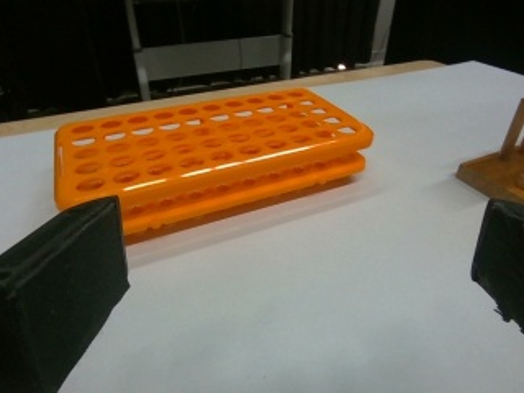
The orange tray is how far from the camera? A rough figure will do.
~26 centimeters
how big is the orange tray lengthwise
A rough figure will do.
~24 centimeters
